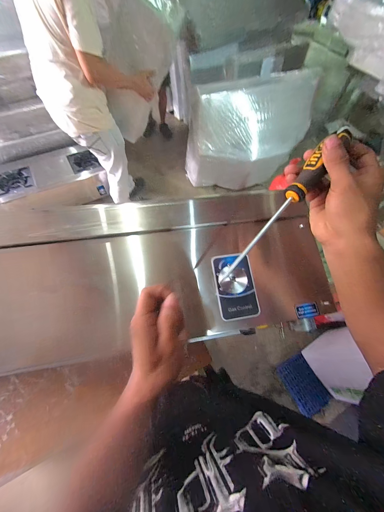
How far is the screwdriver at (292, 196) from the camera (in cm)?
25.7
